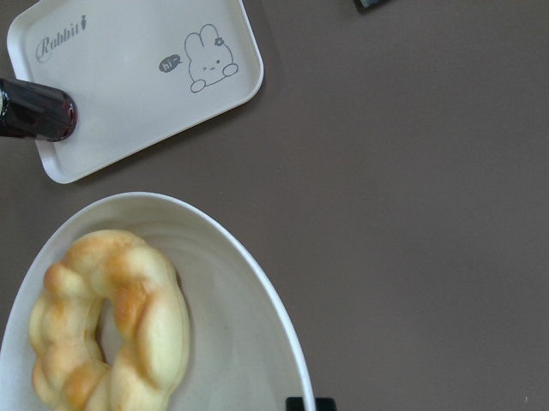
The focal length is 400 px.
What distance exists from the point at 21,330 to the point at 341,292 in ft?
0.868

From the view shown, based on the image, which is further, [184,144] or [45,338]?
[184,144]

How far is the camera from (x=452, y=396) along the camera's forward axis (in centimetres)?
36.2

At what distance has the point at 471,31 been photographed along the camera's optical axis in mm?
344

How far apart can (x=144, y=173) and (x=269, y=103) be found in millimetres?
162

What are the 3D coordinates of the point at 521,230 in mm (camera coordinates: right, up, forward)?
(211, -23, 340)

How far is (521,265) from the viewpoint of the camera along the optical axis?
34.1 cm

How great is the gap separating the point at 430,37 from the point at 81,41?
381 millimetres

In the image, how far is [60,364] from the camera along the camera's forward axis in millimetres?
203

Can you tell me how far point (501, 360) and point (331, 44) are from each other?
32.6 centimetres

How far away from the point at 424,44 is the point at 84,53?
0.371 meters

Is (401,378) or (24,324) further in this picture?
(401,378)

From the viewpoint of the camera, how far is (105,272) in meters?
0.201

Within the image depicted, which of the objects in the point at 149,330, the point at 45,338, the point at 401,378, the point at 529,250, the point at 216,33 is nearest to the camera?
the point at 149,330

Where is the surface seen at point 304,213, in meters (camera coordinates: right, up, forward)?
(0.029, -0.009, 0.394)

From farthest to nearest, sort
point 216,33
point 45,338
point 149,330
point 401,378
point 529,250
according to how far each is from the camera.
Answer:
1. point 216,33
2. point 401,378
3. point 529,250
4. point 45,338
5. point 149,330

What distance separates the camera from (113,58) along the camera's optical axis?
0.448 meters

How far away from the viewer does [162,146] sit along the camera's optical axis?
1.430 ft

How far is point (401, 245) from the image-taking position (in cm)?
36.9

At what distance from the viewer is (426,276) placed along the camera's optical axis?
36.4cm

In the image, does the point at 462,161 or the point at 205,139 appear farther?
the point at 205,139

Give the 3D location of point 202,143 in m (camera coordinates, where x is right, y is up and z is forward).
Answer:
(-0.077, 0.065, 0.422)

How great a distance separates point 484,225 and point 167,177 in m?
0.318
